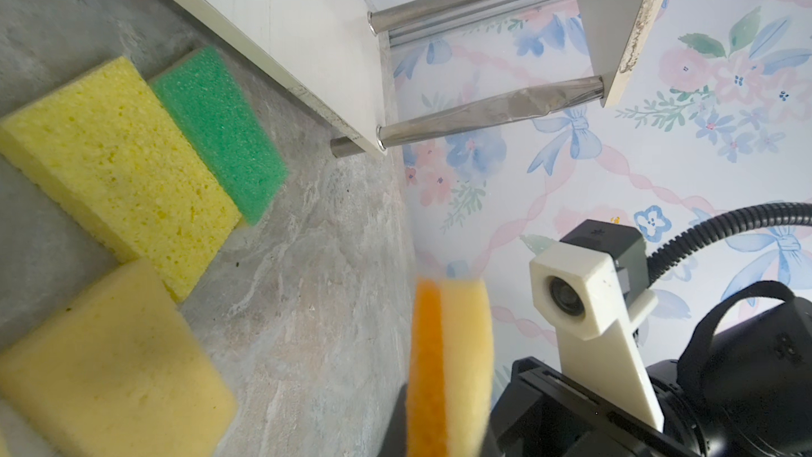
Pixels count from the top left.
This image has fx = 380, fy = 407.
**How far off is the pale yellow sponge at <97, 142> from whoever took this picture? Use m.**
0.201 metres.

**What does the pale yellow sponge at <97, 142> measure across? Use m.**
Somewhere near 0.076 metres.

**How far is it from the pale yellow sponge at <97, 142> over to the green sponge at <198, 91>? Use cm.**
I'd say 8.0 centimetres.

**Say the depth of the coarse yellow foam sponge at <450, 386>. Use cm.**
Depth: 7.5 centimetres.

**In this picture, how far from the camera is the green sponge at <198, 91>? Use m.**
About 0.268 metres from the camera.

